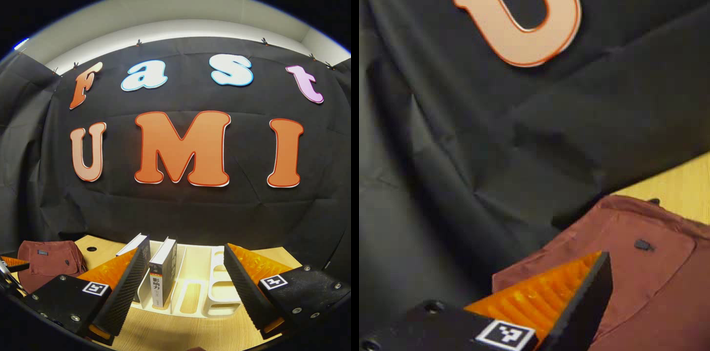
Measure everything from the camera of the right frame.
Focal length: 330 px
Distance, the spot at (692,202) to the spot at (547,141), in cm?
40 cm
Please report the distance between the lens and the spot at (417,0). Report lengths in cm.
74 cm
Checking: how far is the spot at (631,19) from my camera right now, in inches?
21 in
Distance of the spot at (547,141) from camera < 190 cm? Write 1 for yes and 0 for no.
1
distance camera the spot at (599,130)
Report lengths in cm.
73 cm
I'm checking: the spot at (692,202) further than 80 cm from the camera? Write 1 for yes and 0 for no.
0
